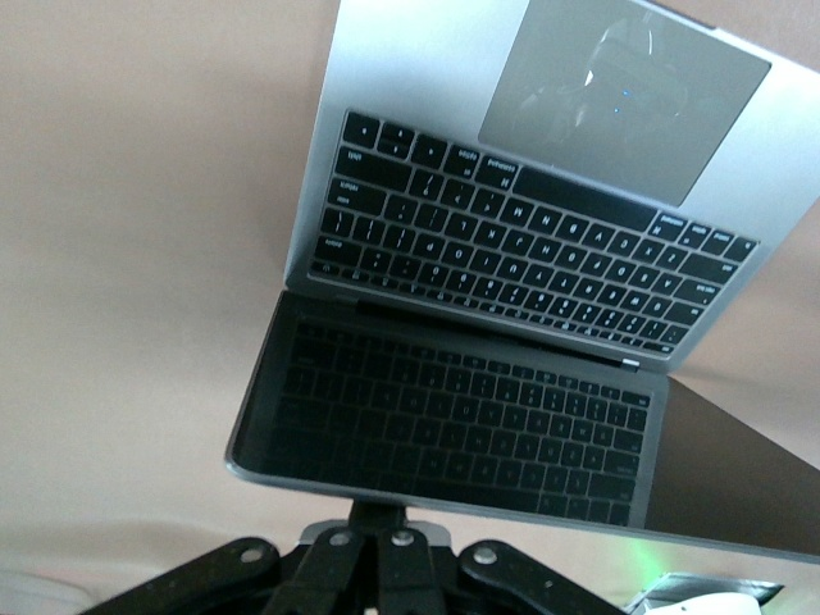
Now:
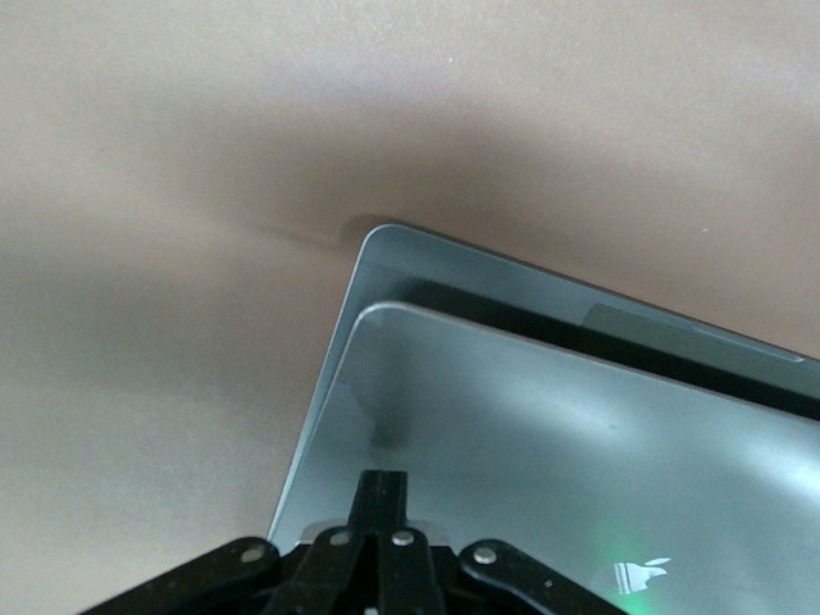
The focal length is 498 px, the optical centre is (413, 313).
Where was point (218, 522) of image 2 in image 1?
[256, 203]
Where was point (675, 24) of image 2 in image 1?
out of view
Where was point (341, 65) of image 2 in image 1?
out of view
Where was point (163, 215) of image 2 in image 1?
out of view
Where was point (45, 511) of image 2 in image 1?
[124, 191]
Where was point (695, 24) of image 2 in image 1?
out of view
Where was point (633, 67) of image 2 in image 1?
out of view
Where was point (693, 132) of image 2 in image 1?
out of view
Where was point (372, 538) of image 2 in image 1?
on the gripper
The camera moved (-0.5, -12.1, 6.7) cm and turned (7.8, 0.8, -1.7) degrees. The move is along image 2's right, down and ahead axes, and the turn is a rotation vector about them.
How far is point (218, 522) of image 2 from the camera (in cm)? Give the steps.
Same point in image 1: (256, 203)
Lens distortion: small
Corrected for the turn = (256, 203) rotated by (-7.8, -0.8, 1.7) degrees = (254, 268)
Disparity in y = 268 - 522 = -254 px
Pixels from centre = 268 - 313 = -45 px
Depth = (focal length × move down - pixels from centre × move ahead) / disparity = (498 × (-12.1) - (-45) × 6.7) / (-254) = (-6025.8 - (-301.5)) / (-254) = -5724.3 / (-254) = 22.5 cm
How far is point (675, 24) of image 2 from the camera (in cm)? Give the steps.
Same point in image 1: out of view, so can't triangulate
Depth by eye ≈ 14.3 cm
